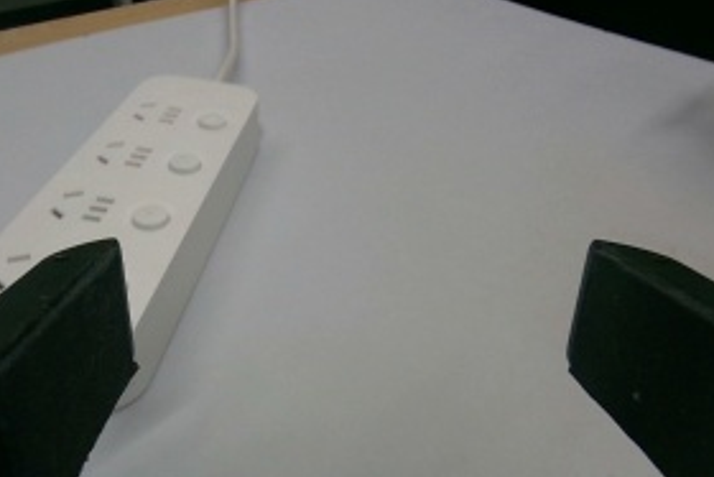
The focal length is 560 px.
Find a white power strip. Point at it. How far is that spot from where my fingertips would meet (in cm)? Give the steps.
Where the fingertips would meet: at (360, 303), depth ≈ 11.2 cm
White power strip: at (144, 190), depth ≈ 23.8 cm
Forward = object depth − fingertip depth = 23.8 − 11.2 = 12.6 cm
Right of the fingertips ≈ -8.2 cm
Down from the fingertips ≈ -4.7 cm
Total distance = √(forward² + right² + down²) = √(12.6² + (-8.2)² + (-4.7)²) = 15.8 cm
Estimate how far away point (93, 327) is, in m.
0.086
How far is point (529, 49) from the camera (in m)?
0.491
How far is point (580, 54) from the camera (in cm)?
49.2
